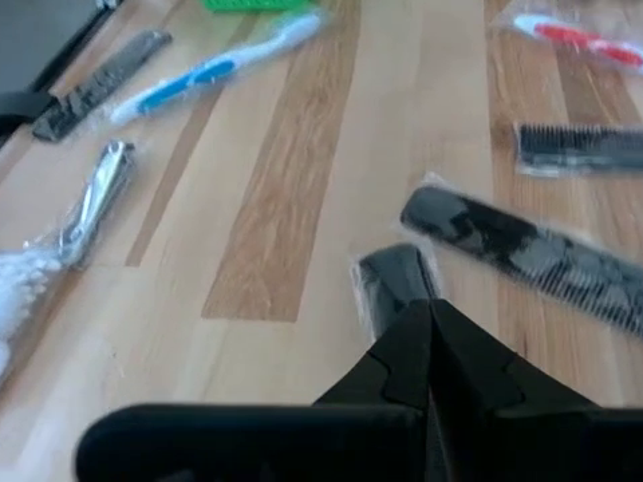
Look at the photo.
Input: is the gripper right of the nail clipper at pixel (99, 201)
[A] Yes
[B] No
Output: A
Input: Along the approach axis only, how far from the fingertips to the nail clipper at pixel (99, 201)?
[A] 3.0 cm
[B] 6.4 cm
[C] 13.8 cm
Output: C
